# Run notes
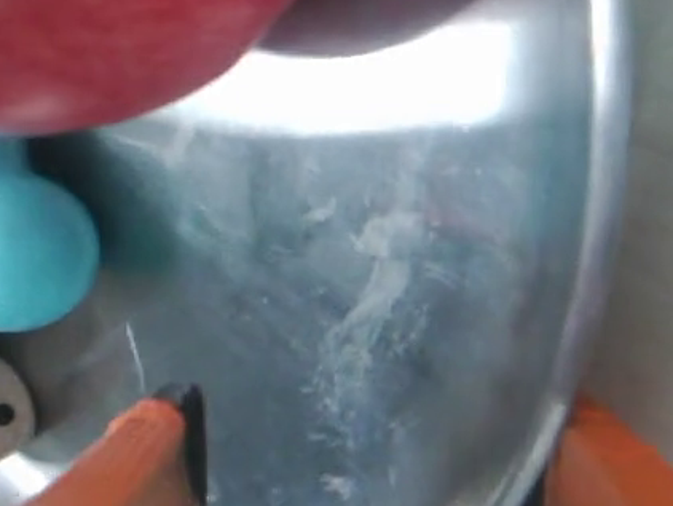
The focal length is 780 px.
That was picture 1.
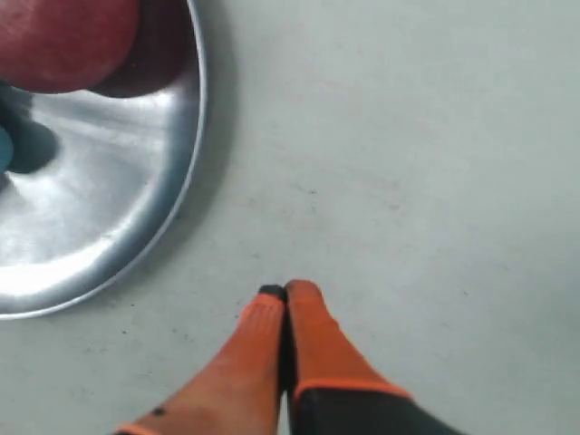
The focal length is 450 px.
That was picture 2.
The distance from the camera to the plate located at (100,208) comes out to 243 mm.
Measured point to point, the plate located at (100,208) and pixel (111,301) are 59 mm apart.
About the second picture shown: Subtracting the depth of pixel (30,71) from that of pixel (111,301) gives 81 mm.
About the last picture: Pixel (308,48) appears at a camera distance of 220 mm.
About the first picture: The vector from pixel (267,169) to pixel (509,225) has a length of 42 mm.
